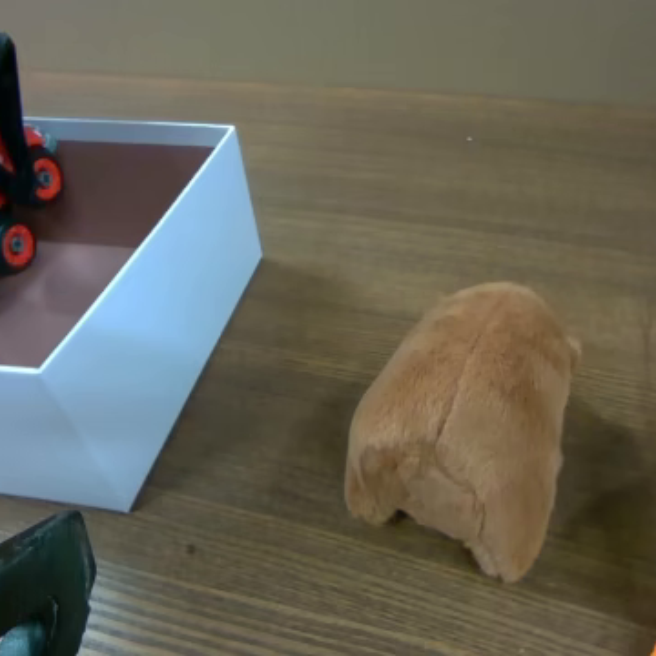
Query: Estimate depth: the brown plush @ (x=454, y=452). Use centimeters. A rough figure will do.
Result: The depth is 20 cm.
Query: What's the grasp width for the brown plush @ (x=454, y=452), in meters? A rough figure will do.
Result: Around 0.07 m, I'd say.
